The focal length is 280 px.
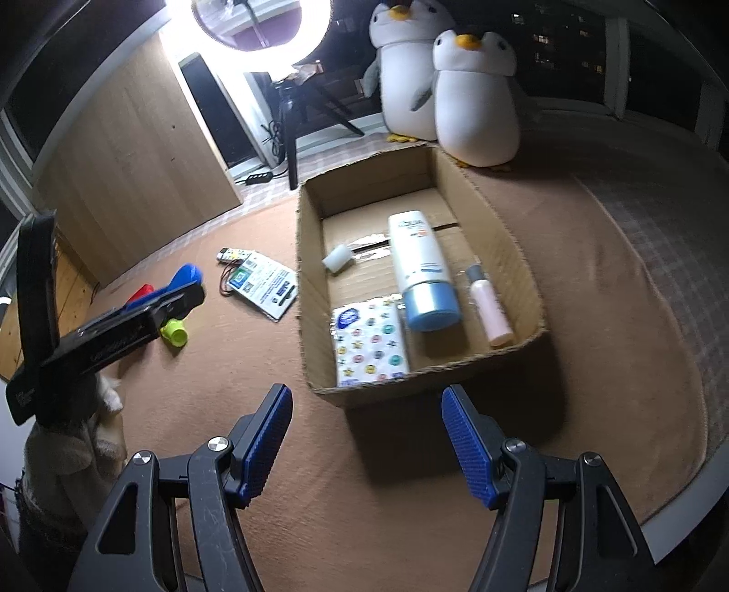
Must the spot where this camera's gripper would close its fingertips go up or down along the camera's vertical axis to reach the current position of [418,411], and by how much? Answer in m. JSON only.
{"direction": "down", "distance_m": 0.041}

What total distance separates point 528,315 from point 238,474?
0.651 ft

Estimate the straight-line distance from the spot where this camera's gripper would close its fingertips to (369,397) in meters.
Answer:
0.062

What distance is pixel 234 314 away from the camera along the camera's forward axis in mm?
311

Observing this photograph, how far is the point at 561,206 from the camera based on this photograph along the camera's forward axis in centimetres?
26.8

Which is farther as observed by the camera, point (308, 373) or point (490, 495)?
point (308, 373)

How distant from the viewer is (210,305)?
33.2 centimetres

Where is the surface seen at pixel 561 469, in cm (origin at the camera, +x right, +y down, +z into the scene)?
(6.0, 4.8, 6.1)

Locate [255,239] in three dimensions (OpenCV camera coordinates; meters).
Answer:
(-0.163, -0.106, 0.378)

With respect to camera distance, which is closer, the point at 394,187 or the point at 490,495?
the point at 490,495

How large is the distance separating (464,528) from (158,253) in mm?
687

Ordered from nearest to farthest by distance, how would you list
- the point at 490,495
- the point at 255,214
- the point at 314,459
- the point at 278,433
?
the point at 490,495 < the point at 278,433 < the point at 314,459 < the point at 255,214

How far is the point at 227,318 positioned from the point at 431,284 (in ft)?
0.797

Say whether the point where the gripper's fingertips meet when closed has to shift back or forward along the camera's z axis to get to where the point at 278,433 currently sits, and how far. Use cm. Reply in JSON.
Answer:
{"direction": "back", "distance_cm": 3.6}

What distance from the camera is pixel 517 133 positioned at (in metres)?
0.275

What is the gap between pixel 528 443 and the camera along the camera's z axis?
0.556 feet

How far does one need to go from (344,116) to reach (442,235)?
361 millimetres

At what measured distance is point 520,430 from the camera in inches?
6.95

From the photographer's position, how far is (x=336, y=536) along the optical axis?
0.167 m

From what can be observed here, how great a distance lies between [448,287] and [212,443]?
0.632ft

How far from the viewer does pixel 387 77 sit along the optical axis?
33.5cm

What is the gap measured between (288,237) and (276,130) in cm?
24.9

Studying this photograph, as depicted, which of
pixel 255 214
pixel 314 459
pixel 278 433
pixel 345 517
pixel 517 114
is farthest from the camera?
pixel 255 214

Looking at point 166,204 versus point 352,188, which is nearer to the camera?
point 352,188

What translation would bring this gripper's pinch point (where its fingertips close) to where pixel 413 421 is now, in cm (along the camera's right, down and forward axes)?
(3.5, 4.8, 7.4)

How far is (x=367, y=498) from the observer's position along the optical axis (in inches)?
7.08

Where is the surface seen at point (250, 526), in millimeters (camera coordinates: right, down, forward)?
(-105, 193, 182)
